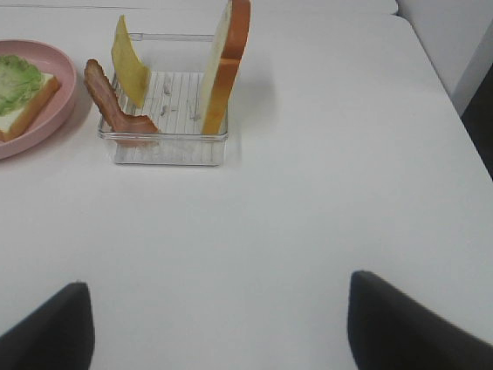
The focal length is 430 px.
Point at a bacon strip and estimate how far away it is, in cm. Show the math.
Position in the image: (96, 82)
Edges: (84, 72), (139, 133)
Size in pixels = sqrt((139 - 84)^2 + (133 - 72)^2) = 82 px
Actual size: about 8.0 cm
Depth = focal length * actual size / size in pixels = 430 * 8.0 / 82 = 42.0 cm
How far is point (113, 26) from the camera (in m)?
0.65
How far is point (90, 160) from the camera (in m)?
0.48
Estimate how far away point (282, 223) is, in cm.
42.5
